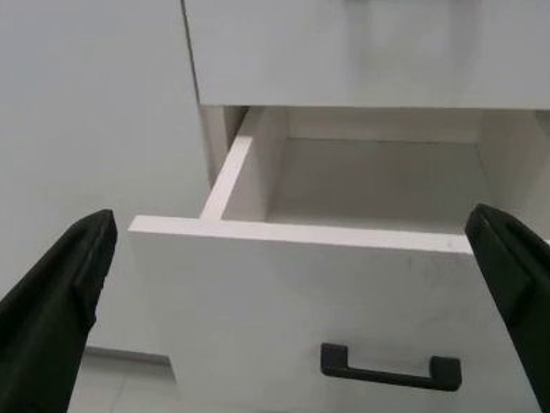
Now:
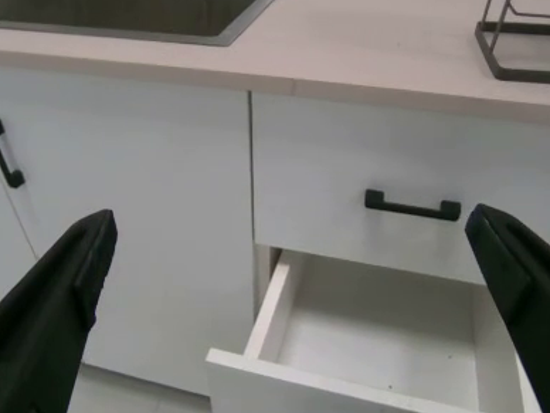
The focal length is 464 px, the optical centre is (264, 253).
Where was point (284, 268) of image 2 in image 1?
[245, 140]
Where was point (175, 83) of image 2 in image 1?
out of view
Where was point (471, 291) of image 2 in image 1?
[489, 175]
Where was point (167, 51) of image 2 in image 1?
out of view
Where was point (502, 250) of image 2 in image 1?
on the gripper
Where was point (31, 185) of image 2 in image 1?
out of view
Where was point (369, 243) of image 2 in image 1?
[355, 69]
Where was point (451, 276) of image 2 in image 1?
[474, 101]
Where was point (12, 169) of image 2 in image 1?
out of view
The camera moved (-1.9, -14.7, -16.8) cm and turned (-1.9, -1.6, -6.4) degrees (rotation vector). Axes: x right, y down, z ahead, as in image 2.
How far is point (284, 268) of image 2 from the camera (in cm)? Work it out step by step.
Match in image 1: (245, 140)
Lens distortion: small
Corrected for the turn = (245, 140) rotated by (1.9, 1.6, 6.4) degrees = (272, 123)
Disparity in y = 123 − 268 = -145 px
Pixels from centre = 123 − 253 = -130 px
Depth = (focal length × move down − pixels from centre × move ahead) ÷ disparity = (464 × (-14.7) − (-130) × (-16.8)) ÷ (-145) = (-6820.8 − 2184) ÷ (-145) = -9004.8 ÷ (-145) = 62.1 cm
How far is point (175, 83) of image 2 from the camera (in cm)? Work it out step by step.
Match in image 1: out of view, so can't triangulate
Depth ≈ 46.7 cm
